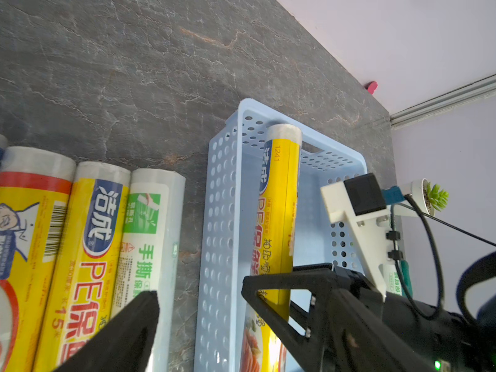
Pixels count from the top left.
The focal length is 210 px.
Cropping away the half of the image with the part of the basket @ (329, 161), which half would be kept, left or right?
left

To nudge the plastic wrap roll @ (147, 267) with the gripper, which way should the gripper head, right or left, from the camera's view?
left

